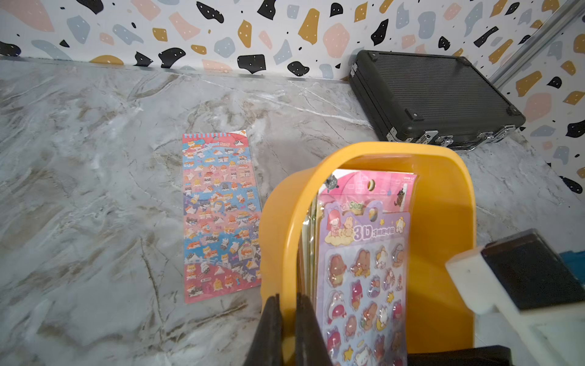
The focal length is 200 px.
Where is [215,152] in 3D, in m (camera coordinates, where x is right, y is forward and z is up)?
(-0.107, 0.298, 0.052)

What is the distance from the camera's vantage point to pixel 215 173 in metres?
0.283

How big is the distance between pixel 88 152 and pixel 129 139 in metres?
0.047

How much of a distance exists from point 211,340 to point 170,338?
0.038m

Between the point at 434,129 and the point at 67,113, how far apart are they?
549 millimetres

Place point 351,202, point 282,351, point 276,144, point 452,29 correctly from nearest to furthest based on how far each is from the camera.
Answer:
1. point 282,351
2. point 351,202
3. point 276,144
4. point 452,29

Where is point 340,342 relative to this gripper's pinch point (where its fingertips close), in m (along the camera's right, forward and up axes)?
(0.030, 0.027, -0.034)

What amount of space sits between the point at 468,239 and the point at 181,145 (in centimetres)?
33.1

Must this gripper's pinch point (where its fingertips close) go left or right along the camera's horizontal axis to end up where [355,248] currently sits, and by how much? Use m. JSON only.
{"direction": "right", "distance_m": 0.040}

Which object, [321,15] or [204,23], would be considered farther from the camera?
[321,15]

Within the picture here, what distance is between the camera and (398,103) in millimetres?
342

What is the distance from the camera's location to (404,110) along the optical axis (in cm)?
33.5

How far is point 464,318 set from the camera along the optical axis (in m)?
0.148

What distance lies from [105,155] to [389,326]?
1.170ft

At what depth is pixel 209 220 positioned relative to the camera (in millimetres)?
252

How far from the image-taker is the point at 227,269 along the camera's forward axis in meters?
0.230

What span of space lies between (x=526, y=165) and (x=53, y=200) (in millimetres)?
787

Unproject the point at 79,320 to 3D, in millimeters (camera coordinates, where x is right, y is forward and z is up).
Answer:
(-192, 187, -111)

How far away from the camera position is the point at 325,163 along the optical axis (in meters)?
0.083

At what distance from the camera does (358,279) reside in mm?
126

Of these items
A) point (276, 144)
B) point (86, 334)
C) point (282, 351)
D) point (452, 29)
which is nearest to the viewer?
point (282, 351)

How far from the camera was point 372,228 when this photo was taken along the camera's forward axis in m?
0.129

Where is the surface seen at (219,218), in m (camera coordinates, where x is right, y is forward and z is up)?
(-0.087, 0.254, -0.033)

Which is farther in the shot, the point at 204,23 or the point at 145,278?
the point at 204,23

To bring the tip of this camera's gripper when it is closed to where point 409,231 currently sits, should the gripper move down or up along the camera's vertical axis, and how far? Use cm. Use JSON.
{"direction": "up", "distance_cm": 1.9}

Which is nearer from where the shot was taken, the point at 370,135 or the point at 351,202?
the point at 351,202

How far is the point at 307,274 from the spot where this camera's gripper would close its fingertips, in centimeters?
1.9
